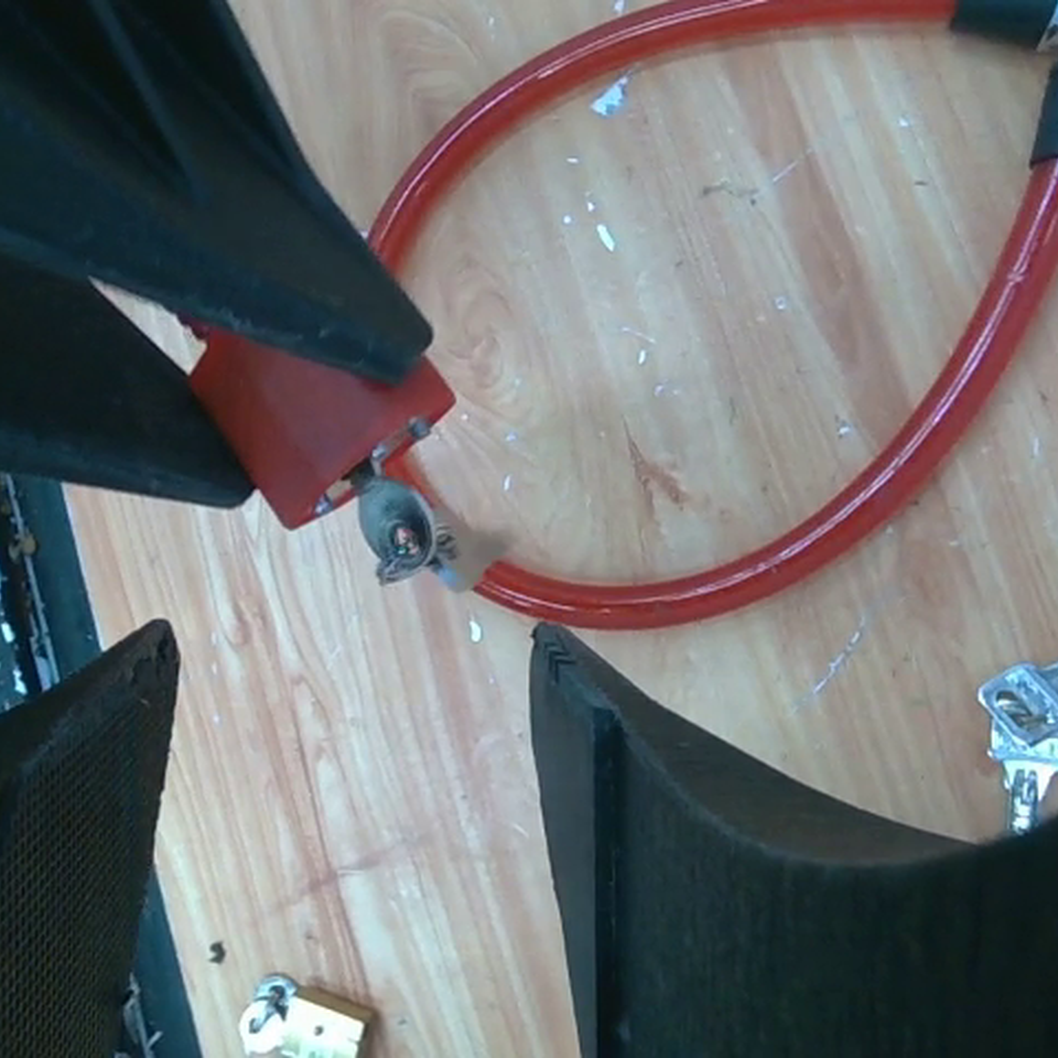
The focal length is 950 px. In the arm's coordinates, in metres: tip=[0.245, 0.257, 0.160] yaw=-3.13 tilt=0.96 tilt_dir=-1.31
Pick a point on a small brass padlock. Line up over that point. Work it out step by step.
Small brass padlock: pixel (289, 1015)
Spot straight below the gripper: (536, 614)
Offset right in the picture ~ -0.081 m
Offset up in the picture ~ -0.131 m
Picture right, in the arm's axes = (cos(yaw), sin(yaw)) = (cos(-3.13), sin(-3.13)) = (-1.000, -0.012)
Picture up, in the arm's axes = (-sin(yaw), cos(yaw)) = (0.012, -1.000)
Move = offset right * picture right + offset up * picture up = -0.081 * (-1.000, -0.012) + (-0.131) * (0.012, -1.000) = (0.079, 0.132) m
Goal = tip + move = (0.245, 0.257) + (0.079, 0.132) = (0.324, 0.389) m
Length of the move = sqrt(0.079**2 + 0.132**2) = 0.154 m
Lined up already (within 0.02 m)? 0.154 >= 0.02, so no
